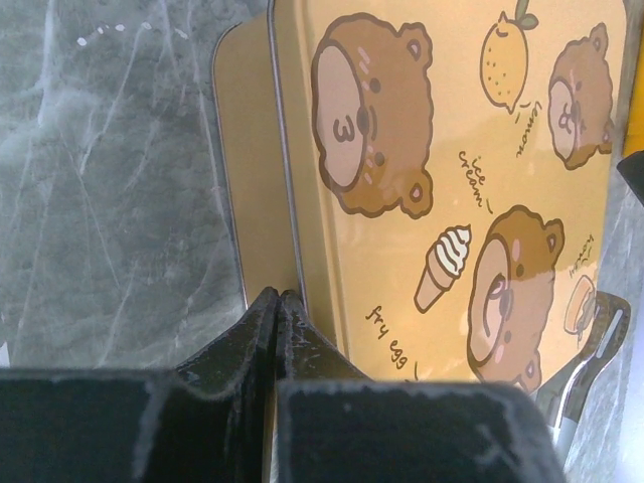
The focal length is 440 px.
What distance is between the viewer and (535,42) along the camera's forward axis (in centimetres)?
17.1

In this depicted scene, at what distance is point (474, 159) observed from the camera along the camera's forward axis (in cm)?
16.1

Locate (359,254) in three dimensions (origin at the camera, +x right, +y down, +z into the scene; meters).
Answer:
(0.011, 0.004, 0.132)

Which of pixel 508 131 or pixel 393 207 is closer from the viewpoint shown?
pixel 393 207

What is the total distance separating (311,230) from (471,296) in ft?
0.25

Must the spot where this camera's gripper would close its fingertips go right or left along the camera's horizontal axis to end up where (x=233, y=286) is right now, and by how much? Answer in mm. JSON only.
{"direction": "left", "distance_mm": 22}

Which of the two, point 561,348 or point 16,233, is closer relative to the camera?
point 16,233

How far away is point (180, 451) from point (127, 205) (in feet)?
0.41

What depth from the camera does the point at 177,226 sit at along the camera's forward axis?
6.26 inches

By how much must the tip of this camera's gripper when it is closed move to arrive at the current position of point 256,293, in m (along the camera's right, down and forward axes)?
(-0.011, 0.001, 0.018)

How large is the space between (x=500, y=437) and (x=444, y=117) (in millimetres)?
132

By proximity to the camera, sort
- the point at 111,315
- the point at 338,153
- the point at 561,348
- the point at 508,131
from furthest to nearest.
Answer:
the point at 561,348, the point at 508,131, the point at 111,315, the point at 338,153

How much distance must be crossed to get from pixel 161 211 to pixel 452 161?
0.344 feet

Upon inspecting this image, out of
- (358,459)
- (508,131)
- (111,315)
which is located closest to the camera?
(358,459)

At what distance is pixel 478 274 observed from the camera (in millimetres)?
171

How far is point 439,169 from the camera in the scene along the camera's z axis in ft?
0.49

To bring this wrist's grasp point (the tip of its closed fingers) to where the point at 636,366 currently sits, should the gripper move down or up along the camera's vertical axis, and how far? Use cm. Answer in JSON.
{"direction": "down", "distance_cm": 13.9}

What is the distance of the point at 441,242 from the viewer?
156 millimetres

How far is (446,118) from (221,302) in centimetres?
10.9

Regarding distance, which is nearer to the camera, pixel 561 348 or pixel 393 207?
pixel 393 207

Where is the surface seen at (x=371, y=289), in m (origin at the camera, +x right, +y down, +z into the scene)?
(0.015, 0.015, 0.137)

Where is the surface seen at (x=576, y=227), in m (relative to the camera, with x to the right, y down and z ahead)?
(0.122, -0.007, 0.214)

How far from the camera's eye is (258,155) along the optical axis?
0.14 m

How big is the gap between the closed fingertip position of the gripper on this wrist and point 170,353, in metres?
0.05

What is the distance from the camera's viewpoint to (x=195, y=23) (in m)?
0.15

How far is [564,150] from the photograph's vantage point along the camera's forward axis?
0.20 meters

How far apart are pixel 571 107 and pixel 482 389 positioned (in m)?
0.20
